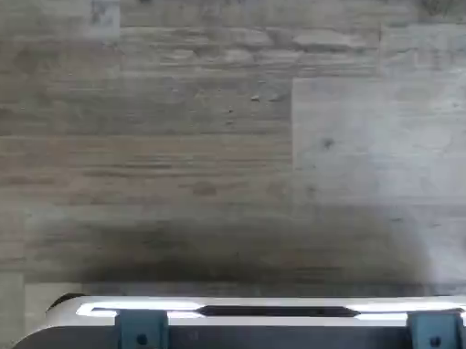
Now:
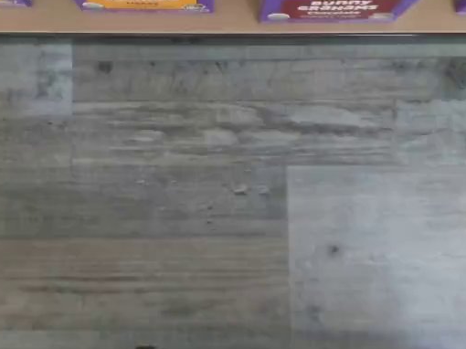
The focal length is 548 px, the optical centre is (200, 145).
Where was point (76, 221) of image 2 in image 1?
[124, 121]
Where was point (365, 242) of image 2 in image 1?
[352, 138]
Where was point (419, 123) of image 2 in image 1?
[398, 43]
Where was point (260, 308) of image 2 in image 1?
[270, 189]
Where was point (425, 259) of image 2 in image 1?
[400, 151]
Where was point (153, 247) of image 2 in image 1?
[186, 142]
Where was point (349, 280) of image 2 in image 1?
[339, 167]
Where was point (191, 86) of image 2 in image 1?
[215, 13]
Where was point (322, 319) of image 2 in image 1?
[317, 197]
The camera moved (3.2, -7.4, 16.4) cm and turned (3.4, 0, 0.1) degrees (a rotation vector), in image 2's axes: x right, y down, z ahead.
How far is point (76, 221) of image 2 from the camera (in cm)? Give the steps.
Same point in image 1: (124, 121)
Lens distortion: small
Without the rotation = (124, 121) rotated by (-3.4, 0, -0.1) degrees = (124, 154)
Disparity in y = 154 - 221 = -67 px
Pixels from centre = 154 - 145 = 9 px
Depth = (focal length * move down - pixels from centre * move ahead) / disparity = (548 * (-7.4) - 9 * 16.4) / (-67) = (-4055.2 - 147.6) / (-67) = -4202.8 / (-67) = 62.7 cm
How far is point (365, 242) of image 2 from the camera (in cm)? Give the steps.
Same point in image 1: (352, 138)
Lens distortion: small
Without the rotation = (352, 138) rotated by (-3.4, 0, -0.1) degrees = (352, 170)
Disparity in y = 170 - 242 = -72 px
Pixels from centre = 170 - 145 = 25 px
Depth = (focal length * move down - pixels from centre * move ahead) / disparity = (548 * (-7.4) - 25 * 16.4) / (-72) = (-4055.2 - 410) / (-72) = -4465.2 / (-72) = 62.0 cm
